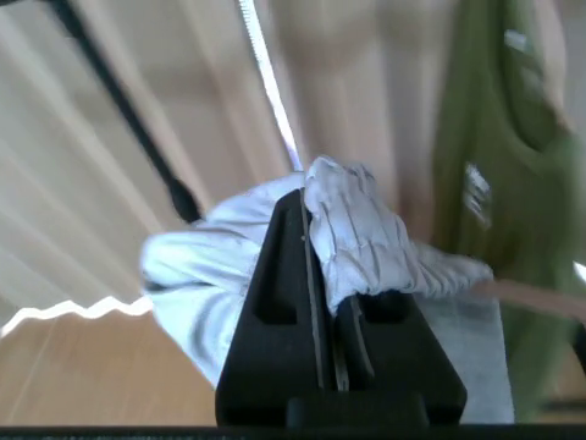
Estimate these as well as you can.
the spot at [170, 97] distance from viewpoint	67.7 centimeters.
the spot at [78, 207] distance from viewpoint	95.8 centimeters.
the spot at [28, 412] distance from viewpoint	126.8 centimeters.
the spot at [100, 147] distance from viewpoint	79.6 centimeters.
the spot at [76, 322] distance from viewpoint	145.4 centimeters.
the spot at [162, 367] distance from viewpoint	126.4 centimeters.
